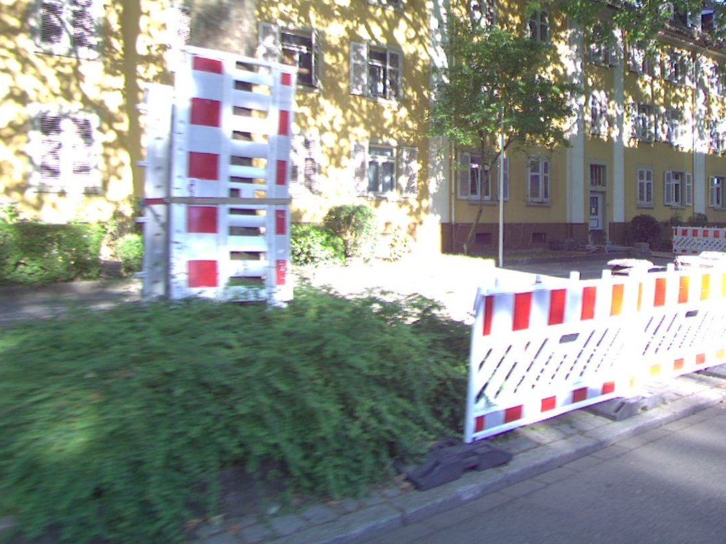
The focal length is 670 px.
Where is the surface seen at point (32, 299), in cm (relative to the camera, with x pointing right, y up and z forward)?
(-543, -40, 1159)

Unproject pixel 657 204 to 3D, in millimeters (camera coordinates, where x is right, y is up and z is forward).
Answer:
(13833, 3012, 30220)

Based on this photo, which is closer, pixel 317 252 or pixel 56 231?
pixel 56 231

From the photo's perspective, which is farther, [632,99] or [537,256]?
[632,99]

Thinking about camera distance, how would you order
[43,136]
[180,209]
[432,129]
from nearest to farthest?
[180,209] → [43,136] → [432,129]

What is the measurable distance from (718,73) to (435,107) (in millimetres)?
22726

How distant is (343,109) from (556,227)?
10692mm

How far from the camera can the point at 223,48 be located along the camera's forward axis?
5203 mm

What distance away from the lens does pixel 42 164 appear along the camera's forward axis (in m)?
15.2

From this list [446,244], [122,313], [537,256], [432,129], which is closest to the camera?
[122,313]

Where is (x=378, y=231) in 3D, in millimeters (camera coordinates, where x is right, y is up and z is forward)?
(439, 1019, 17266)

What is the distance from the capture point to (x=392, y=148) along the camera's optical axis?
21.3 metres

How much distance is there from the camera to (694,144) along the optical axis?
31980 millimetres

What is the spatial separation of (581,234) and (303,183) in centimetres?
1301

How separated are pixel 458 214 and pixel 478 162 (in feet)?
6.93

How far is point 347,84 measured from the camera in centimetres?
1966

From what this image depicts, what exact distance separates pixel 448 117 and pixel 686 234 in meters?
11.7

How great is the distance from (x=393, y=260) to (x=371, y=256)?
1.32 m

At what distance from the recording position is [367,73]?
20.0m

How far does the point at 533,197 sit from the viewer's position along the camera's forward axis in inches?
976

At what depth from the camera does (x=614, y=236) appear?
27912 millimetres

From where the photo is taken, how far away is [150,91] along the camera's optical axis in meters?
5.31
